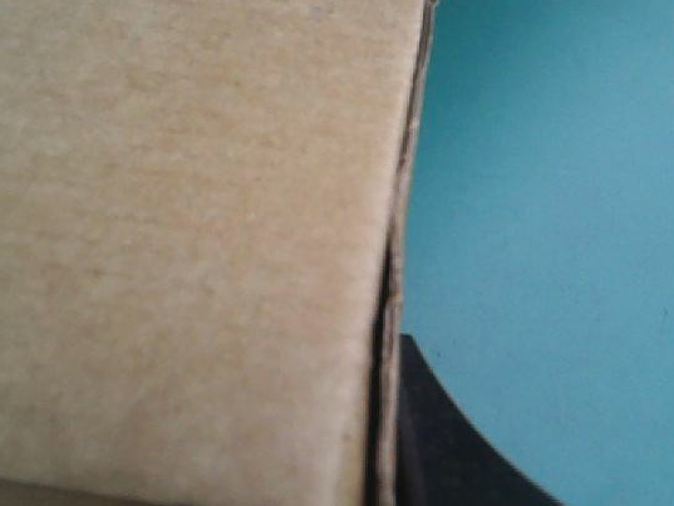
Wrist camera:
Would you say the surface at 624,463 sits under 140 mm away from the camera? nope
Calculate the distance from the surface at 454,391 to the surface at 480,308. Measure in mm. around 43 mm
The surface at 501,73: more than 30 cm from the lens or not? yep
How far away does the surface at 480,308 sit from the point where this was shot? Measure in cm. around 30.9 cm
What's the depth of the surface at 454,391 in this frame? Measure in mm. around 293 mm
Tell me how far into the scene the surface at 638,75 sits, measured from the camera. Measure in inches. around 14.6 in
